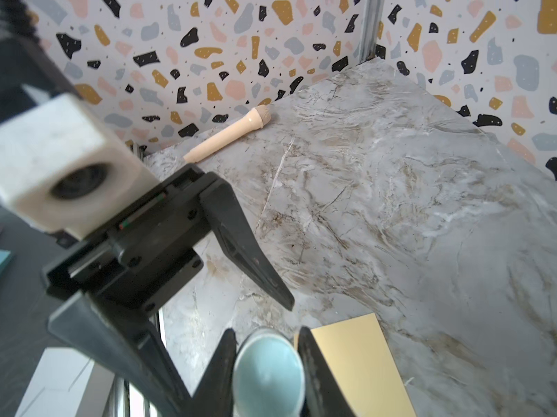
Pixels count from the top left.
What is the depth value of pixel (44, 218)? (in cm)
7.7 cm
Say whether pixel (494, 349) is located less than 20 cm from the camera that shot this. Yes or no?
no
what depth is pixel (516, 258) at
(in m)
0.372 m
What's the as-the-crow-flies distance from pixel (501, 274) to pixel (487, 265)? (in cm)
1.9 cm
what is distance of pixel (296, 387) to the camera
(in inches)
2.7 in
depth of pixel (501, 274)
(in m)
0.363 m
